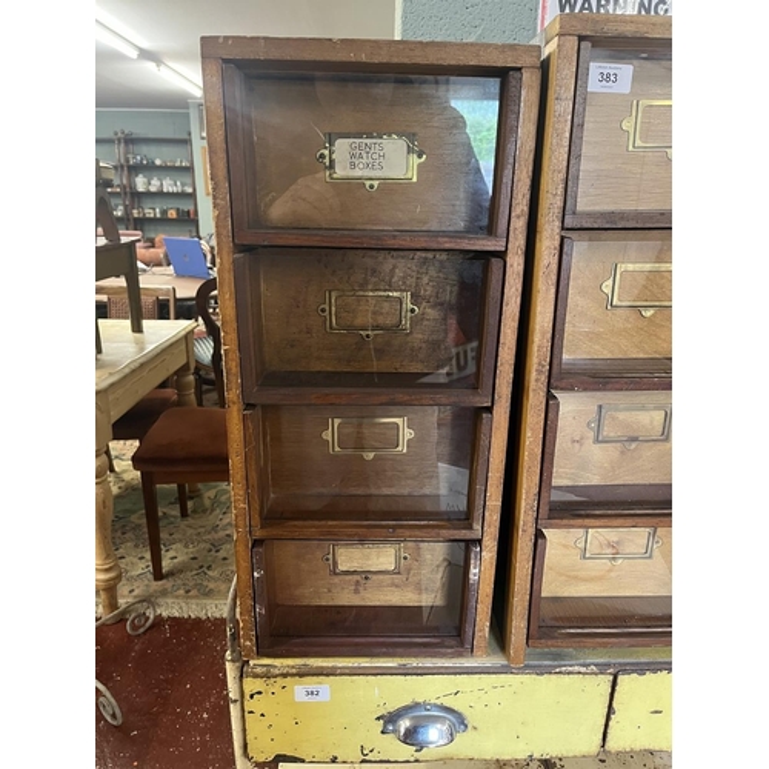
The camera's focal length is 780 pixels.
### Compute the real length of the watchmaker's cabinet at pixel column 594, row 346. Report lengths in cm.
~61 cm

### Identify the larger of the wooden cabinet frame at pixel column 545, row 286 and the brass label holder at pixel column 371, row 157.
the wooden cabinet frame

### From this vantage point, how far off is the brass label holder at pixel column 371, row 157? Report lengths in cm.
~73 cm

### How long is the white paper tag at pixel column 371, row 157 in actual size? Report lengths in cm.
~7 cm

